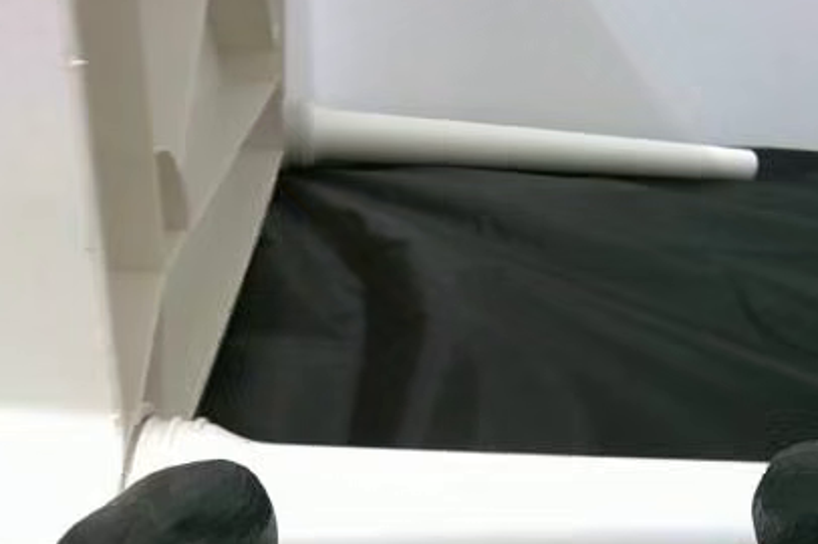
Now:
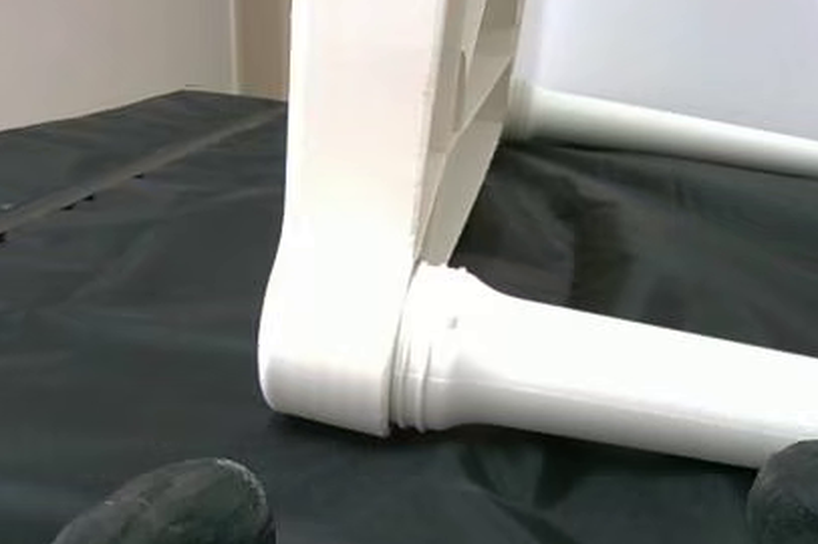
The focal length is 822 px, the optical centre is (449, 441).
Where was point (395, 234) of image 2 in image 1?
[95, 416]
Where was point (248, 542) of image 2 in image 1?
on the gripper
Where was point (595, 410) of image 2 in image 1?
out of view
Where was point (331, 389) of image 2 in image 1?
out of view
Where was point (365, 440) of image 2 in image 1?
out of view
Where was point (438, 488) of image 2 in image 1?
out of view
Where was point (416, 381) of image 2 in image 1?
out of view
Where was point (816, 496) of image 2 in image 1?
on the gripper
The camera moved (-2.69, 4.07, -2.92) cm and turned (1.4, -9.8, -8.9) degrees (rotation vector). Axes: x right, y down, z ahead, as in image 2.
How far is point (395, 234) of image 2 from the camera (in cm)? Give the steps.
Match in image 1: (95, 416)
Lens distortion: small
Corrected for the turn = (95, 416) rotated by (-1.4, 9.8, 8.9) degrees = (257, 396)
Shift in y = 396 - 234 = 162 px
Pixels from centre = 396 - 441 = -45 px
Depth = (focal length * move down - pixels from centre * move ahead) / shift = (822 * 4.07 - (-45) * (-2.92)) / 162 = (3345.54 - 131.4) / 162 = 3214.14 / 162 = 19.8 cm
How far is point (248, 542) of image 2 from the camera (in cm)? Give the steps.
Match in image 1: it moves with the camera, so can't triangulate
Depth by eye ~ 9.2 cm
